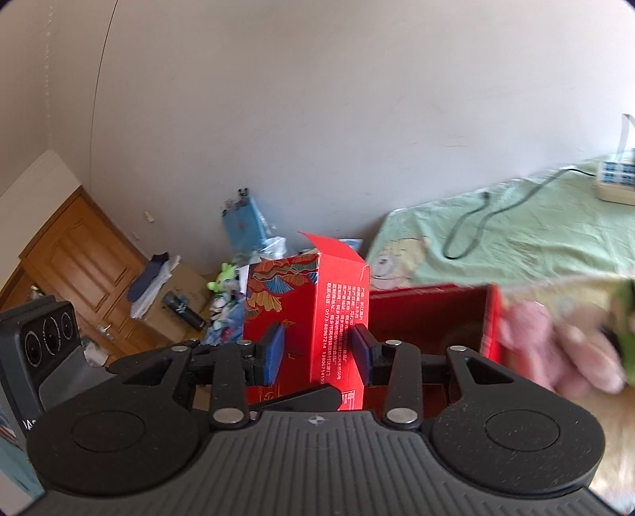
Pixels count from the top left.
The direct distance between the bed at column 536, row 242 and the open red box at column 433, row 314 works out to 256 millimeters.
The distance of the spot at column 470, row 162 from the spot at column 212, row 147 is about 816 millimeters.
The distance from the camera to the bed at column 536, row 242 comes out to 415 millimeters.
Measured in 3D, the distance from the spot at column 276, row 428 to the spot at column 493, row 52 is 625 millimeters.
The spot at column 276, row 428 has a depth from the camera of 53 millimeters.
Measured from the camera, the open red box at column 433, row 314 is 363 millimeters away.
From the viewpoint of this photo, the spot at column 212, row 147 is 942 millimeters away.
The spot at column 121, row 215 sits 2000 millimeters from the camera.
